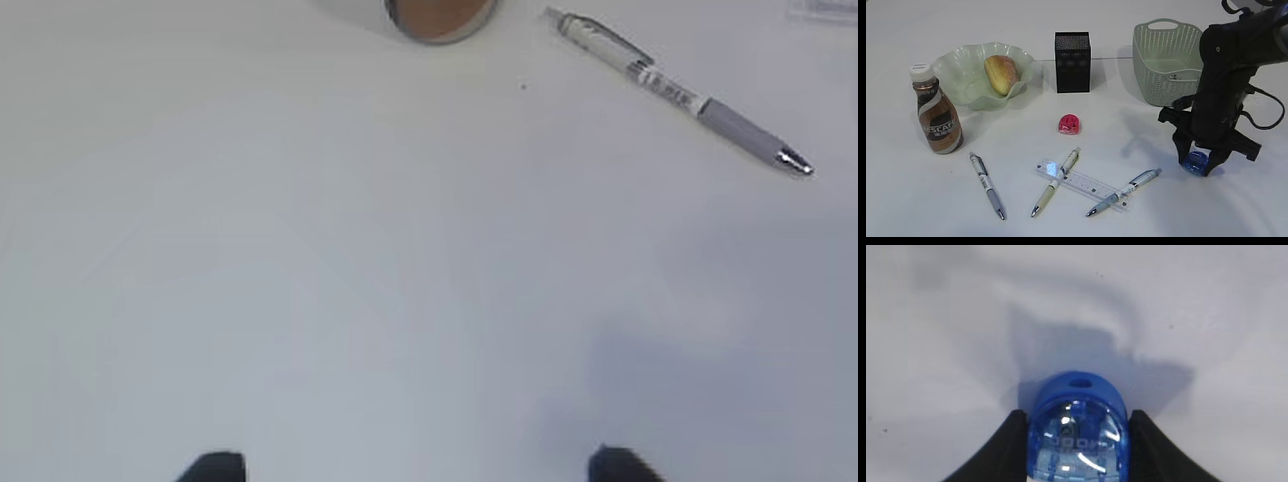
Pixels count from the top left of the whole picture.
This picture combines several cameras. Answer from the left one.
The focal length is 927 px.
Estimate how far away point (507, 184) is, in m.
0.42
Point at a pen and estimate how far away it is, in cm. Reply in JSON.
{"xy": [679, 93], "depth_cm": 42.9}
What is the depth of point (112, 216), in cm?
44.1
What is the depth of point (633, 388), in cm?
37.6
